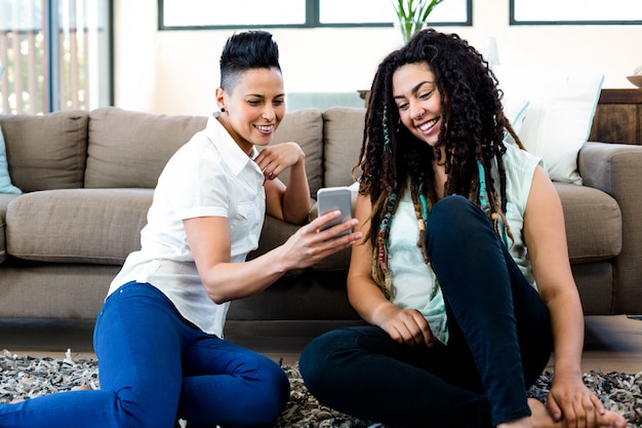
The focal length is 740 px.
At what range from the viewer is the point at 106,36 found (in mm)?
5641

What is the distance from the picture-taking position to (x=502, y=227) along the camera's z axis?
1514 millimetres

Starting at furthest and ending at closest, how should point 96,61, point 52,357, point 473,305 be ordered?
point 96,61 → point 52,357 → point 473,305

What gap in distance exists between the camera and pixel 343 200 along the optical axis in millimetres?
1277

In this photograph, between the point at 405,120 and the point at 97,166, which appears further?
the point at 97,166

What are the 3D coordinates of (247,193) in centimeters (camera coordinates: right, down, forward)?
(-16, -4, 162)

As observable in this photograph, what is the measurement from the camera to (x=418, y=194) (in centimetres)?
162

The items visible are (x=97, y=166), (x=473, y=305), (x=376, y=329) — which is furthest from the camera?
(x=97, y=166)

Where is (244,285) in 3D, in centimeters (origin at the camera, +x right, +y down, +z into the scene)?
(-15, 14, 141)

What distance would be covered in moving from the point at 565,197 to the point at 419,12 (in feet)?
4.39

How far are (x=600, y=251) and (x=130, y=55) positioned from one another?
4.55m

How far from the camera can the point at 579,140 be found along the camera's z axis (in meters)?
2.42

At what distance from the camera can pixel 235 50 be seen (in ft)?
5.26

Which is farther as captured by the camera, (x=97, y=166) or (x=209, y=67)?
(x=209, y=67)

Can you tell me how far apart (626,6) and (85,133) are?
4.50 m

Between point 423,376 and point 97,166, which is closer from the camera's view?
point 423,376

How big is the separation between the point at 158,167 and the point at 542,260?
1.61 meters

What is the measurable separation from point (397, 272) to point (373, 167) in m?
0.24

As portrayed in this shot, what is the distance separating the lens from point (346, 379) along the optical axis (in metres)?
1.34

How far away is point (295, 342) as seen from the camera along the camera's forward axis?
231 cm

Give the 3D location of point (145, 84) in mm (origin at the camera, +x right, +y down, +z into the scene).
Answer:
(-1402, -1030, 5895)

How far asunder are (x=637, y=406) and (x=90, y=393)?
1.13 m

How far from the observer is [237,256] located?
64.5 inches
